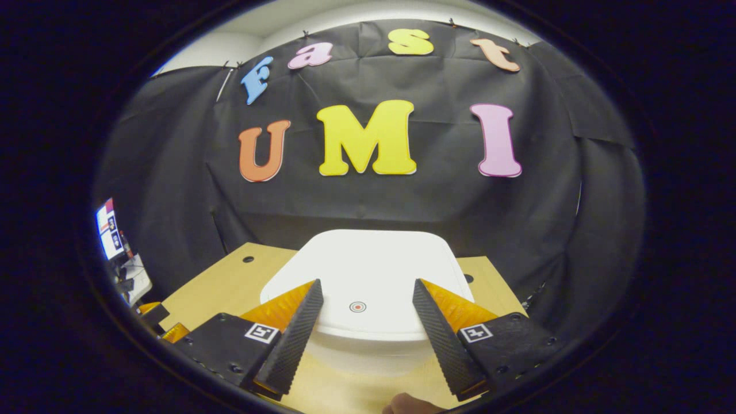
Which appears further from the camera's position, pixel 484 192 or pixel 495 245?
pixel 495 245

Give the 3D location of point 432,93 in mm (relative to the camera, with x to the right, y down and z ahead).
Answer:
(218, -475, 479)

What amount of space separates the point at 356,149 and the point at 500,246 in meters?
0.691

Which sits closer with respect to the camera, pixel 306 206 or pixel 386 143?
pixel 386 143

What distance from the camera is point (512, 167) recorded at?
45.7 cm

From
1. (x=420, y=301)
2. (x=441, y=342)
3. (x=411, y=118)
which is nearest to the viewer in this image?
(x=441, y=342)

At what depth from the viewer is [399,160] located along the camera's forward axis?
58.5 cm

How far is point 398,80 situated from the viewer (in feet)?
1.603

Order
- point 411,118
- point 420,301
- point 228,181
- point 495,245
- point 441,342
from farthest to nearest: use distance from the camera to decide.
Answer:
point 228,181 > point 495,245 > point 411,118 > point 420,301 > point 441,342

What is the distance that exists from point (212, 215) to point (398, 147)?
101.5cm

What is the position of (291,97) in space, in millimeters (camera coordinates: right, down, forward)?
(-333, -564, 580)

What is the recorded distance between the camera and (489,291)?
1.425ft

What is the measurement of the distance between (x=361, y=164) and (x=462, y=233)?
0.456 m

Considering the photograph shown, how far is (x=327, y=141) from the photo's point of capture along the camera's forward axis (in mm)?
615

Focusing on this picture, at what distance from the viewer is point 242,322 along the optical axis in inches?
2.39

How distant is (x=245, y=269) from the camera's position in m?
0.573

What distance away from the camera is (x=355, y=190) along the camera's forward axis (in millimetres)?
650

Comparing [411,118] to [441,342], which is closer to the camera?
[441,342]

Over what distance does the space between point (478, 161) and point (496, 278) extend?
0.452 m

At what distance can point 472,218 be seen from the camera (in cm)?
57.7

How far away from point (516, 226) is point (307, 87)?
41.25 inches

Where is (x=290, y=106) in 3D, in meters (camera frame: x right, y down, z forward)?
(-0.337, -0.517, 0.595)

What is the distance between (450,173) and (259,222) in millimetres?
855
